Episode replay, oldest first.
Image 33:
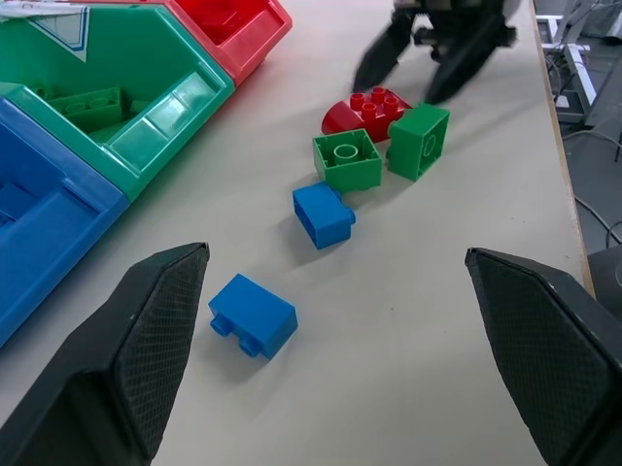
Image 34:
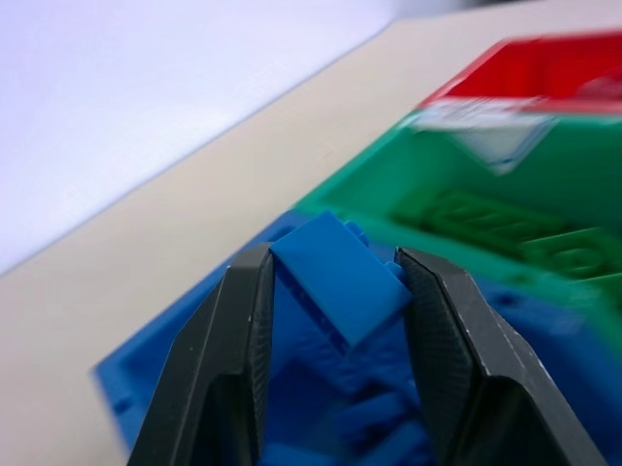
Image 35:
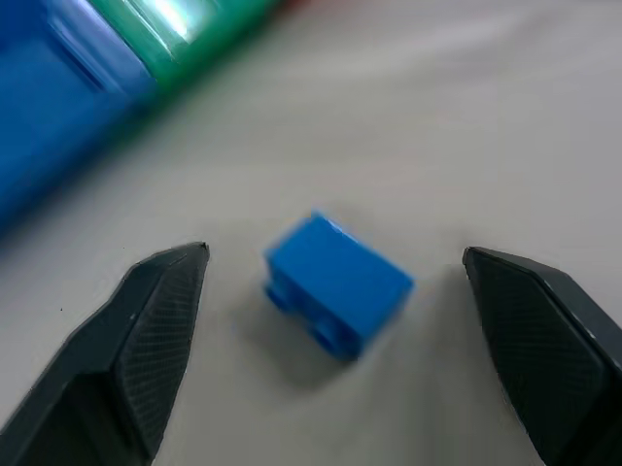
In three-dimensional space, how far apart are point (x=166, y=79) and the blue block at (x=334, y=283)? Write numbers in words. One hundred nine millimetres.
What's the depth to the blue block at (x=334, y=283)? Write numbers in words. Ninety-seven millimetres.
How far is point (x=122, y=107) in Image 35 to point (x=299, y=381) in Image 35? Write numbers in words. One hundred eight millimetres.
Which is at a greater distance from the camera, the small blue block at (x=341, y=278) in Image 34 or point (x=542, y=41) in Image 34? Point (x=542, y=41) in Image 34.
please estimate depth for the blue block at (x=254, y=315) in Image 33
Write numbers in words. One hundred fifty-seven millimetres.
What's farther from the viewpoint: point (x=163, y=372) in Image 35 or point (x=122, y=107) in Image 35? Point (x=122, y=107) in Image 35.
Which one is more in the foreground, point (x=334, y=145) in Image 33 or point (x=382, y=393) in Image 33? Point (x=382, y=393) in Image 33.
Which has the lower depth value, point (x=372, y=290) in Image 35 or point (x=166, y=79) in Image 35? Point (x=372, y=290) in Image 35.
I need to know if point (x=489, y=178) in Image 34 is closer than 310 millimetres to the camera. Yes.
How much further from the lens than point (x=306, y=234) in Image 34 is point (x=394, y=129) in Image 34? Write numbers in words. One hundred fifty-two millimetres.
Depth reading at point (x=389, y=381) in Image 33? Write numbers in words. One hundred forty-nine millimetres.
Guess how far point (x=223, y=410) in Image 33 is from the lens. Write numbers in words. One hundred forty-nine millimetres.
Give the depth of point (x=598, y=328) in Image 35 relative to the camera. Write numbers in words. Sixty millimetres.
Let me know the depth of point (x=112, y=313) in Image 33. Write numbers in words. Sixty-six millimetres.
